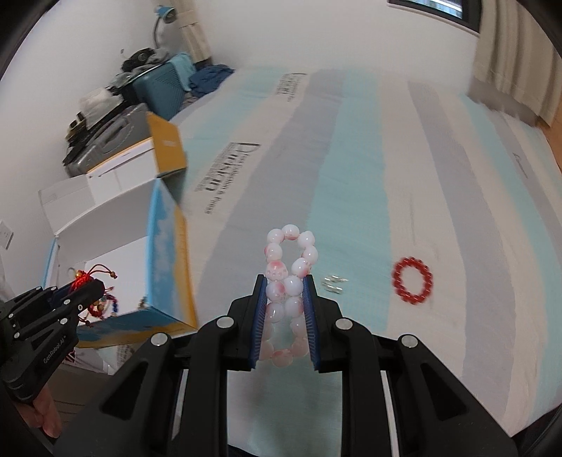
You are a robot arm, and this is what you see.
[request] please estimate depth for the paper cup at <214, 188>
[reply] paper cup not found
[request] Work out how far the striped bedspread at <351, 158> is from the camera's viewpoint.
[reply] approximately 48 centimetres
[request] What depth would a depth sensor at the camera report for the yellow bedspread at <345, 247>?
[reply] no yellow bedspread in view
